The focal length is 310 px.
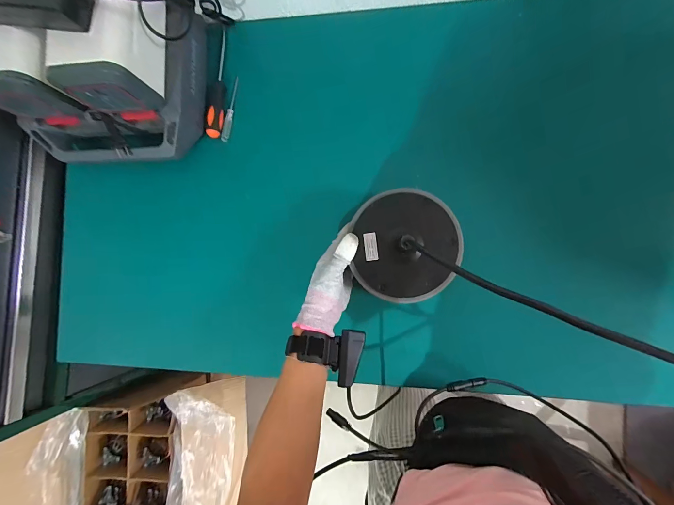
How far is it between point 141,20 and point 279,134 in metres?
0.257

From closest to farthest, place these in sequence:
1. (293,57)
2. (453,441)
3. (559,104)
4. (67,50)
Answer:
(453,441)
(67,50)
(559,104)
(293,57)

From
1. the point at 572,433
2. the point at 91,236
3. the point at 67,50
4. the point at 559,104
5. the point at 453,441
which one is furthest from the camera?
the point at 572,433

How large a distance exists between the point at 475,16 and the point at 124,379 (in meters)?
1.136

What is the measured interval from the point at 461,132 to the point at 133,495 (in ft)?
4.282

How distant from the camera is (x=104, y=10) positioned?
1.227 feet

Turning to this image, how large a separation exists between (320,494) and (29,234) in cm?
123.2

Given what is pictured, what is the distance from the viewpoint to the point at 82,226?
522 millimetres

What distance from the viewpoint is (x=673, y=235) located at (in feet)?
1.334

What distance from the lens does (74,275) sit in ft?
1.618

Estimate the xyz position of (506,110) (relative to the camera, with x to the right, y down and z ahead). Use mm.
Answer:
(288, -242, 526)

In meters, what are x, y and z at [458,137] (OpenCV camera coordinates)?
(0.229, -0.216, 0.582)

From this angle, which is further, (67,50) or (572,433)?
(572,433)

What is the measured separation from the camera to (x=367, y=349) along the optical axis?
47.7 cm

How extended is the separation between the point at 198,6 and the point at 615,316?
745 millimetres

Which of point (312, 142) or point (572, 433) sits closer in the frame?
point (312, 142)

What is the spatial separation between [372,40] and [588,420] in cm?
146.5

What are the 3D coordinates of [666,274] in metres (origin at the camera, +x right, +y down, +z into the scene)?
(0.438, 0.029, 0.411)

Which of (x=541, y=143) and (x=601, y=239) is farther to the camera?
(x=541, y=143)

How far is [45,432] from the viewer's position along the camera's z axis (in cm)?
84.3

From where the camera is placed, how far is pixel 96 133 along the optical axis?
1.678ft

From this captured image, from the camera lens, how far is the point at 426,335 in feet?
1.572

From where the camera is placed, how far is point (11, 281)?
21.85 inches
